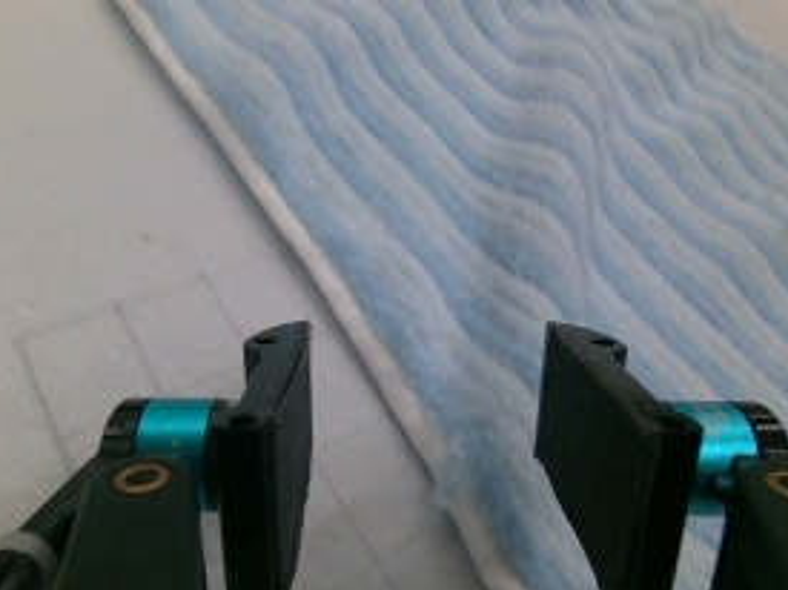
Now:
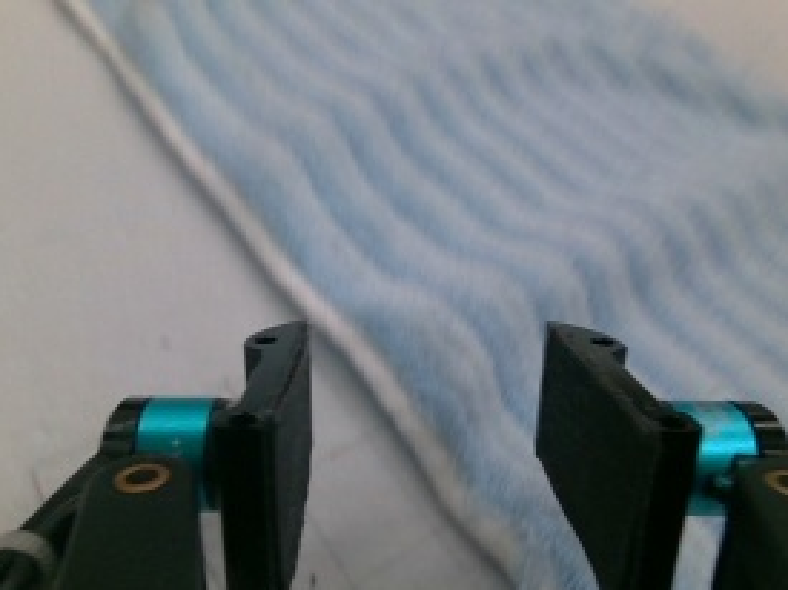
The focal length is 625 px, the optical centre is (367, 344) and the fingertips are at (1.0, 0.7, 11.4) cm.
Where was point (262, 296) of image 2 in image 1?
[240, 203]
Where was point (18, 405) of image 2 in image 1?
[6, 282]
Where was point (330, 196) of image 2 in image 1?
[308, 116]
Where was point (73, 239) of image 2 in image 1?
[59, 136]
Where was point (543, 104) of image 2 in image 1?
[517, 41]
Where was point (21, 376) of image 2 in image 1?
[9, 257]
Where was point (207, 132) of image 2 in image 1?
[190, 44]
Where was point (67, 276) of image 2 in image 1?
[53, 170]
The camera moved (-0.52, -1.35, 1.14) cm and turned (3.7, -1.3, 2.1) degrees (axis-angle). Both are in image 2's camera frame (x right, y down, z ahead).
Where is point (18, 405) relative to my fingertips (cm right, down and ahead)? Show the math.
In image 1: (6, 282)
Lens distortion: small
Without the rotation = (6, 282) rotated by (-3.7, 1.3, -2.1) degrees = (25, 336)
Shift in y = 336 - 405 = -69 px
Pixels from centre = 336 - 344 = -8 px
Depth = (focal length * move down - pixels from centre * move ahead) / shift = (625 * (-1.35) - (-8) * 1.14) / (-69) = (-843.75 - (-9.12)) / (-69) = -834.63 / (-69) = 12.1 cm
Right of the camera = (x - centre x) * depth / focal length = (18 - 367) * 12.1 / 625 = -6.8 cm
Down from the camera = (y - centre y) * depth / focal length = (405 - 344) * 12.1 / 625 = 1.2 cm
From the fingertips = (right, down, depth) - fingertips = (-6.8, 1.2, 12.1) - (1.0, 0.7, 11.4) = (-7.8, 0.5, 0.7) cm
Is that point where the fingertips would close? no
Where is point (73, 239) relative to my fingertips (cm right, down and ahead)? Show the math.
In image 1: (59, 136)
Lens distortion: small
Without the rotation = (59, 136) rotated by (-3.7, 1.3, -2.1) degrees = (75, 193)
Shift in y = 193 - 239 = -46 px
Pixels from centre = 193 - 344 = -151 px
Depth = (focal length * move down - pixels from centre * move ahead) / shift = (625 * (-1.35) - (-151) * 1.14) / (-46) = (-843.75 - (-172.14)) / (-46) = -671.61 / (-46) = 14.6 cm
Right of the camera = (x - centre x) * depth / focal length = (73 - 367) * 14.6 / 625 = -6.9 cm
Down from the camera = (y - centre y) * depth / focal length = (239 - 344) * 14.6 / 625 = -2.5 cm
From the fingertips = (right, down, depth) - fingertips = (-6.9, -2.5, 14.6) - (1.0, 0.7, 11.4) = (-7.9, -3.2, 3.2) cm
Is that point where the fingertips would close? no
